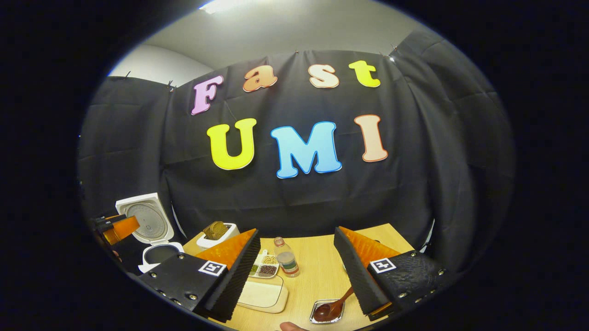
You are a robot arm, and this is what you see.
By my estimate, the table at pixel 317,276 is 38.2 centimetres from the camera.
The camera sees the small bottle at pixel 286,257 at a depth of 37.3 centimetres.
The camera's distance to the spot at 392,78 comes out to 68.0 centimetres.
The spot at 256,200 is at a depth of 81.0 centimetres.
